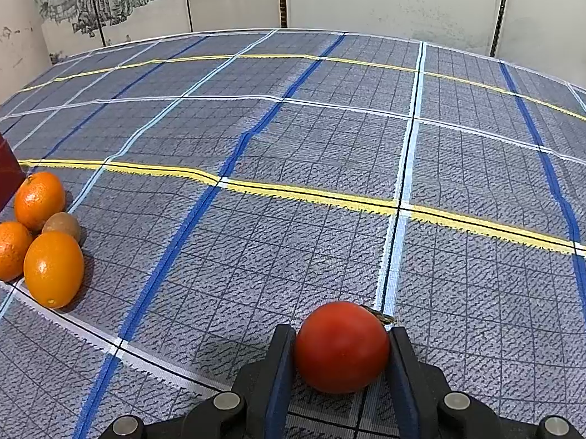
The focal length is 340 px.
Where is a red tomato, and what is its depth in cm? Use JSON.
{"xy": [342, 347], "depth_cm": 9.9}
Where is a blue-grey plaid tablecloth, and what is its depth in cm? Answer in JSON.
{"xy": [452, 161], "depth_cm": 20.5}
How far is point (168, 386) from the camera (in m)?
0.113
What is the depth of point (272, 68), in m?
0.303
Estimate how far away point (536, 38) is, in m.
0.537
